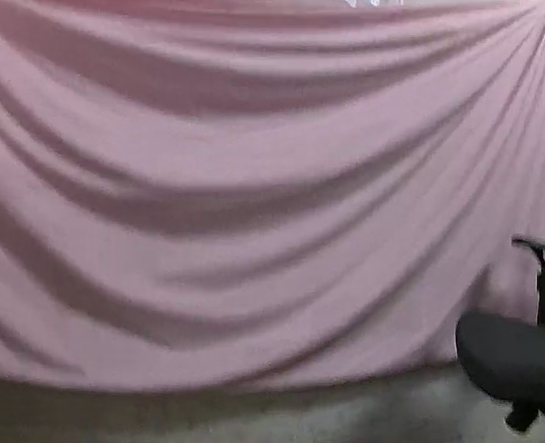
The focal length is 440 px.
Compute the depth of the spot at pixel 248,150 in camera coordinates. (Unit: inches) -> 38.7 inches.
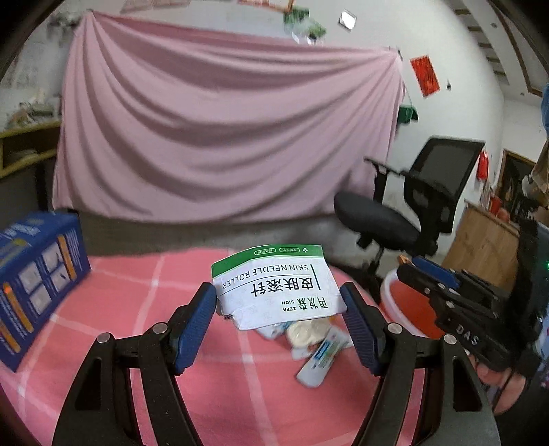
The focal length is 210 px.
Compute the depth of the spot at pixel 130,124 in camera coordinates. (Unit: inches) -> 26.0 inches.
